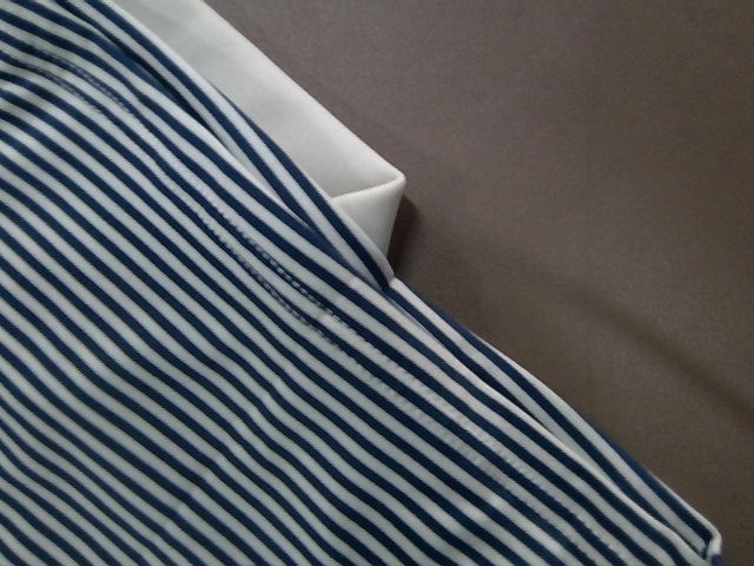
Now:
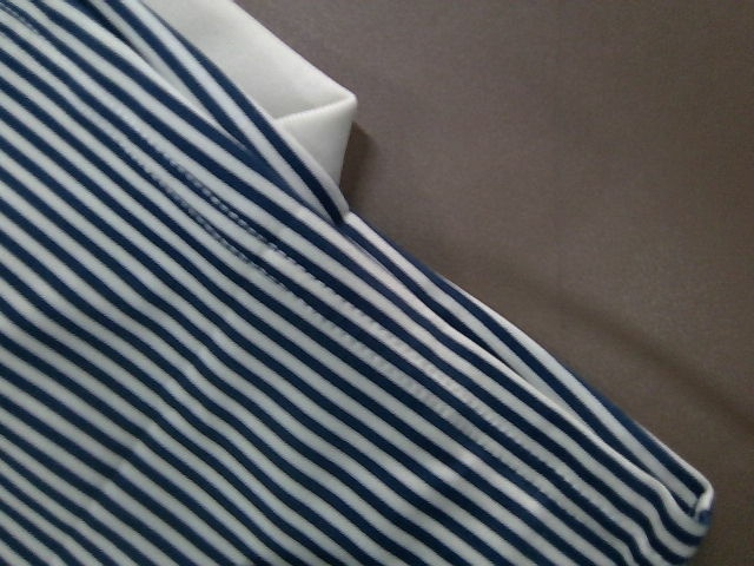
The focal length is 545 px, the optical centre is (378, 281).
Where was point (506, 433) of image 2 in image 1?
[531, 480]
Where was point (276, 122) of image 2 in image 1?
[333, 200]
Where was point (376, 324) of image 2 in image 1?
[417, 381]
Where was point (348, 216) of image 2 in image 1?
[393, 281]
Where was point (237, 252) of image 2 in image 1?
[298, 316]
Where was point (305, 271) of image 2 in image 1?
[356, 334]
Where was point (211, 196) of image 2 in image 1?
[277, 266]
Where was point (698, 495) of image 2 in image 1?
[706, 541]
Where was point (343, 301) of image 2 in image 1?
[388, 360]
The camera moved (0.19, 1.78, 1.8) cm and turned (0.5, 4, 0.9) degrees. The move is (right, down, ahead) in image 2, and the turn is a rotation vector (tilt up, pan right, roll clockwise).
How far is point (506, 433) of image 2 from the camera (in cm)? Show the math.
In image 1: (531, 480)
Lens distortion: small
Without the rotation = (531, 480) rotated by (-0.5, -4, -0.9) degrees = (494, 480)
Shift in y = 480 - 433 = 47 px
Pixels from centre = 480 - 281 = 199 px
Depth = (focal length * move down - pixels from centre * move ahead) / shift = (545 * 1.78 - 199 * 1.8) / 47 = (970.1 - 358.2) / 47 = 611.9 / 47 = 13.0 cm
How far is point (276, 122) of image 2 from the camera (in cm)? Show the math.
In image 1: (333, 200)
Lens distortion: small
Without the rotation = (333, 200) rotated by (-0.5, -4, -0.9) degrees = (293, 205)
Shift in y = 205 - 122 = 83 px
Pixels from centre = 205 - 281 = -76 px
Depth = (focal length * move down - pixels from centre * move ahead) / shift = (545 * 1.78 - (-76) * 1.8) / 83 = (970.1 - (-136.8)) / 83 = 1106.9 / 83 = 13.3 cm
